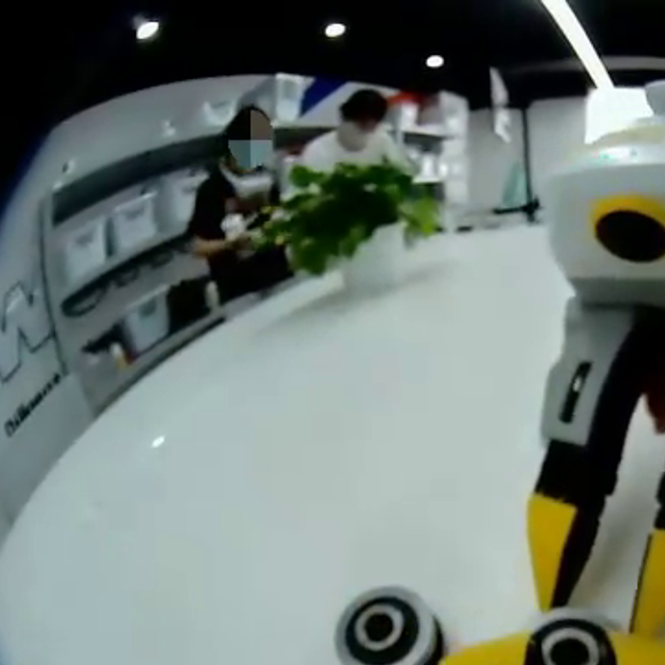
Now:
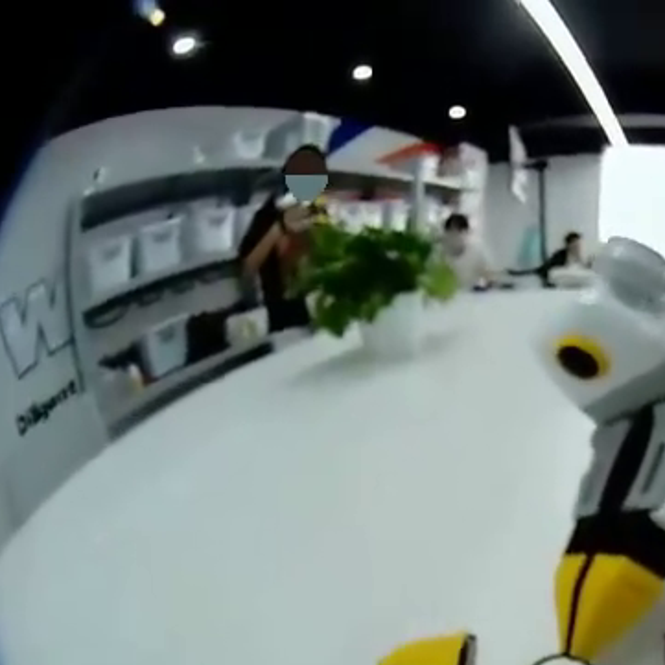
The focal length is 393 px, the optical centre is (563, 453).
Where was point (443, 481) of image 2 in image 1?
[426, 396]
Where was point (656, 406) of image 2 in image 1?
moved
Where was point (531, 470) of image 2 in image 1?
[523, 379]
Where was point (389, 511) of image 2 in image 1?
[367, 430]
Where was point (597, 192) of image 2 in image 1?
[583, 133]
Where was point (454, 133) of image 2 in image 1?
[432, 82]
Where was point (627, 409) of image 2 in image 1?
moved
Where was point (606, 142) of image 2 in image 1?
[591, 85]
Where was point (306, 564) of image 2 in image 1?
[276, 496]
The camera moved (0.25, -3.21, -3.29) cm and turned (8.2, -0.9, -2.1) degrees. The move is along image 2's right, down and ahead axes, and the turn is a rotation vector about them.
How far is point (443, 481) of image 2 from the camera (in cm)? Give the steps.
In image 1: (426, 396)
Lens distortion: too large to triangulate
Depth by eye ≈ 34.5 cm
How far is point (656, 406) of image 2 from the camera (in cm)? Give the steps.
In image 1: it moved, so can't triangulate
Depth by eye ≈ 19.3 cm
